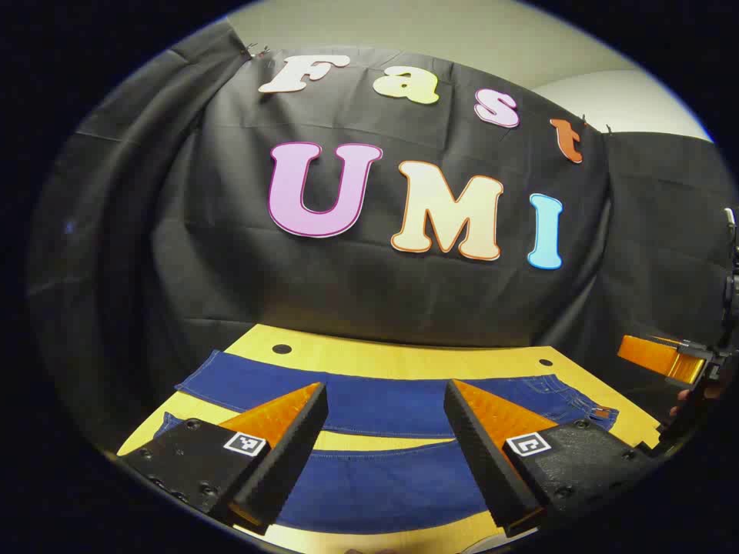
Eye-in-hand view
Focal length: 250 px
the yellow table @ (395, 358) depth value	60.5 centimetres.
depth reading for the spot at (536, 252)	65.0 centimetres.
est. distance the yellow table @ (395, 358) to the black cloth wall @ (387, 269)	26.5 centimetres.
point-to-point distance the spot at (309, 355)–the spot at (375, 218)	42.7 centimetres.
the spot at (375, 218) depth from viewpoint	61.8 centimetres.
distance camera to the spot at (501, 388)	45.8 centimetres.
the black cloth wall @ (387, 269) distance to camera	64.4 centimetres.
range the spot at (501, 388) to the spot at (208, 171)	103.8 centimetres.
